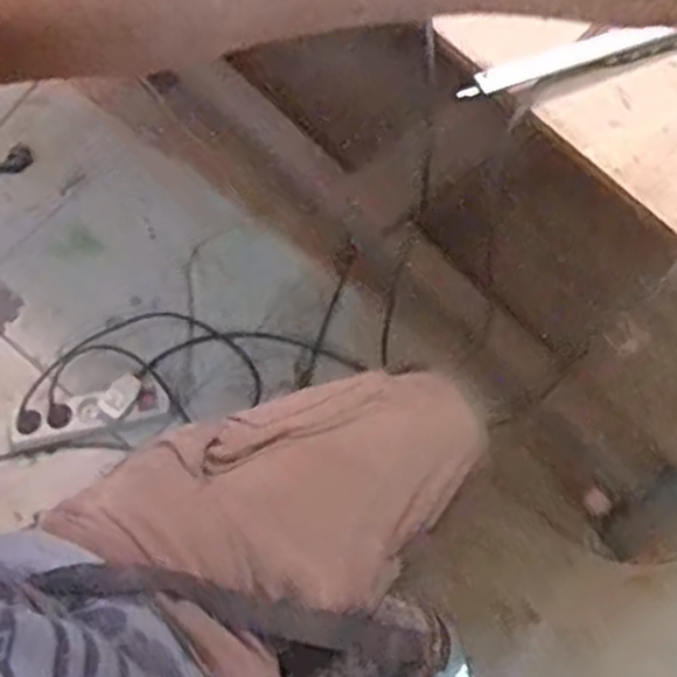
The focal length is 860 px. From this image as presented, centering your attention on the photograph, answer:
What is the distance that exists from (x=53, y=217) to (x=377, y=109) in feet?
1.79

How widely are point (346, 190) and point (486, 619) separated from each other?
2.117 ft

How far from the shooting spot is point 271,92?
132.8 centimetres

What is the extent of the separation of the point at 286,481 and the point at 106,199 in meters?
0.88

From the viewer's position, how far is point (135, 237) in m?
1.34

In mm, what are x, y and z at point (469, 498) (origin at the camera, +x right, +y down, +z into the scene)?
(175, 214, 1152)

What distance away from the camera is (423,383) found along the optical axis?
742 millimetres

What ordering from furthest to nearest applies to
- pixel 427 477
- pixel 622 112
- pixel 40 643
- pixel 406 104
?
pixel 406 104
pixel 427 477
pixel 622 112
pixel 40 643

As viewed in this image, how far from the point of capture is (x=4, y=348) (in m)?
1.30

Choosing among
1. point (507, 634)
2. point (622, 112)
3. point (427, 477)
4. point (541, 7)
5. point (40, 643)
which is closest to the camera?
point (541, 7)

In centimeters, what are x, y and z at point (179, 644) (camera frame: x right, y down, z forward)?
(-9.8, 18.8, 53.0)

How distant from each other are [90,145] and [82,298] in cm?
27.1

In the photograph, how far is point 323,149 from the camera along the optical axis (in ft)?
4.33

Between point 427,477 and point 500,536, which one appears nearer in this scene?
point 427,477

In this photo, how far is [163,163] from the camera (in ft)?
4.52

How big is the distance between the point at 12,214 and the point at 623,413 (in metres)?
0.98

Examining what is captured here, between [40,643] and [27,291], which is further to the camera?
[27,291]

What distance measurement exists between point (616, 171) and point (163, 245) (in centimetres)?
88.9

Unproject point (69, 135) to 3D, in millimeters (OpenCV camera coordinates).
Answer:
(-444, -334, 1425)

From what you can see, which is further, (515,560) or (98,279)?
(98,279)

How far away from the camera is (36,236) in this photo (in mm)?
1364

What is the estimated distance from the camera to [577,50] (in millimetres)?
595

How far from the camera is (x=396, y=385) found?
0.73m
